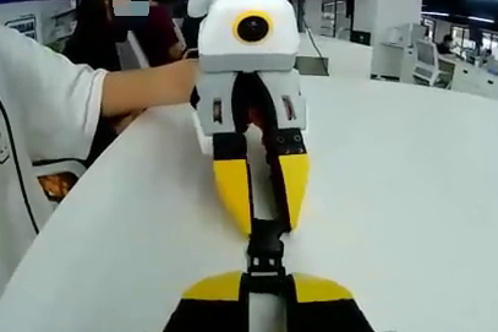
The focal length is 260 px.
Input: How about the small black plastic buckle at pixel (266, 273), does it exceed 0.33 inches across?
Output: yes
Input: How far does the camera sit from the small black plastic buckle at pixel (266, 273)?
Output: 127 millimetres, roughly.
